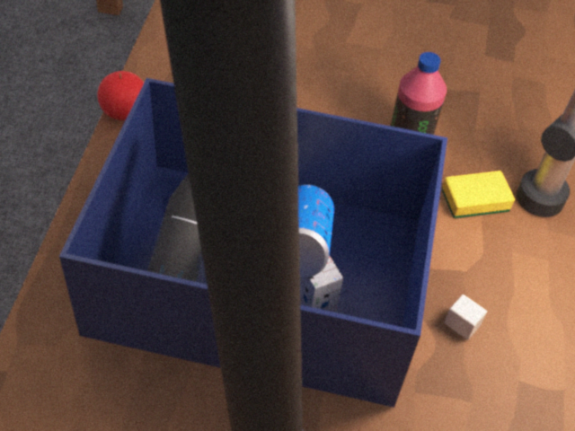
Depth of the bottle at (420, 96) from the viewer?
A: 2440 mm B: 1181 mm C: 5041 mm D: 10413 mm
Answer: B: 1181 mm
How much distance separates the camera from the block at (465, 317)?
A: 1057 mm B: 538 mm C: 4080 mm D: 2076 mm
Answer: A: 1057 mm
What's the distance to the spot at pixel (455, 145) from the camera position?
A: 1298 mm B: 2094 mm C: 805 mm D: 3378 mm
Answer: A: 1298 mm
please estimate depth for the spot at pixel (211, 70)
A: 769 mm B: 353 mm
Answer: B: 353 mm
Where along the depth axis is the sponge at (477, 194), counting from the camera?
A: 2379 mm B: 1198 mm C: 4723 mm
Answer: B: 1198 mm
